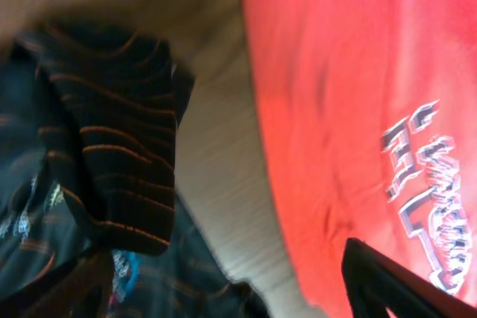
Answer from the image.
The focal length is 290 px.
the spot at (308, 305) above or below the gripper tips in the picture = below
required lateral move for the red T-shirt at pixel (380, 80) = right
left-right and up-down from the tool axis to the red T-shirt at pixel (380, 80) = right 11.4 cm, up 3.5 cm
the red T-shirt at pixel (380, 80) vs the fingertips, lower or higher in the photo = higher
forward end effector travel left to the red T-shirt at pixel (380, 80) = 14.4 cm
